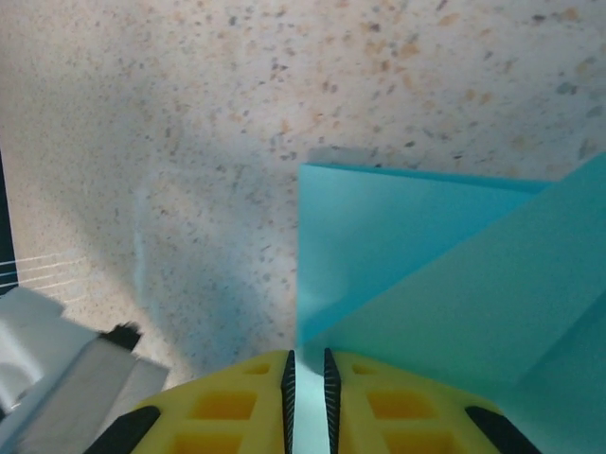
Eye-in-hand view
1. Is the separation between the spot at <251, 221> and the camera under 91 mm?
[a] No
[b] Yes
a
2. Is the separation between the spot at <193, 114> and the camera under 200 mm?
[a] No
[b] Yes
b
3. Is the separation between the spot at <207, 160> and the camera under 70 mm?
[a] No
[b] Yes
a
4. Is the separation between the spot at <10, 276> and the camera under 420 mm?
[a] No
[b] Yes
a
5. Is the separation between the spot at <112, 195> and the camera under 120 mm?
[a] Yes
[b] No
b
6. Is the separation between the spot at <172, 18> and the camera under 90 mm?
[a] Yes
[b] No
b
